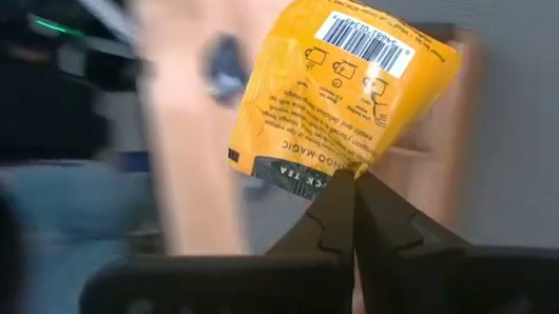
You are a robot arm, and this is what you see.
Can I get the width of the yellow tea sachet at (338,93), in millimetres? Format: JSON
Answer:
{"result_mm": 55}
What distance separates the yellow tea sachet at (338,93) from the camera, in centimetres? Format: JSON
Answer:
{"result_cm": 10.8}
